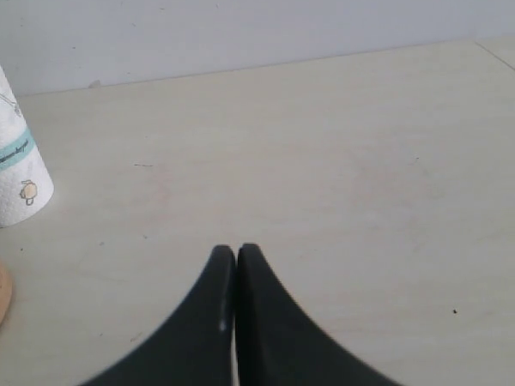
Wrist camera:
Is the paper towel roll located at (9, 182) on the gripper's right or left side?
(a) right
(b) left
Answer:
(b)
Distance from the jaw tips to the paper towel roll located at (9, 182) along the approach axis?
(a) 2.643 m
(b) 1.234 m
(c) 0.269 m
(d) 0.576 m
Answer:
(c)
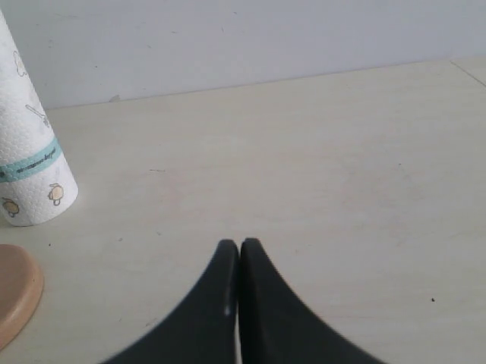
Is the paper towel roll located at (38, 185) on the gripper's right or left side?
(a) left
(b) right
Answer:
(a)
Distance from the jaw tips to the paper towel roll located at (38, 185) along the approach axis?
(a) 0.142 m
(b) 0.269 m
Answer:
(b)
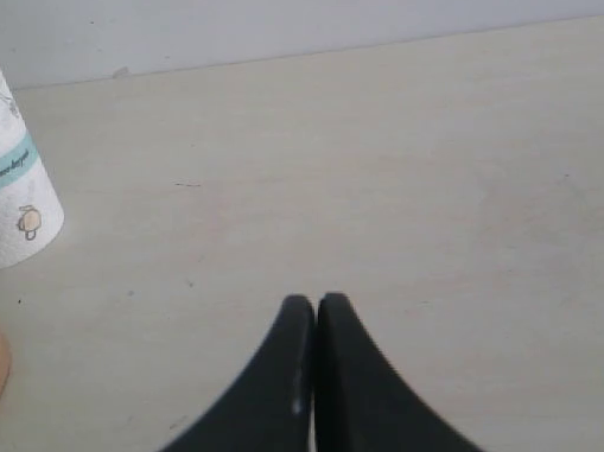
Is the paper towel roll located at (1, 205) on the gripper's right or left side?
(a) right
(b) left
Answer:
(b)
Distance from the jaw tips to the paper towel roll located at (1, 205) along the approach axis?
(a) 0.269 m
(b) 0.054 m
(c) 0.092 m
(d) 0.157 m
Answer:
(a)
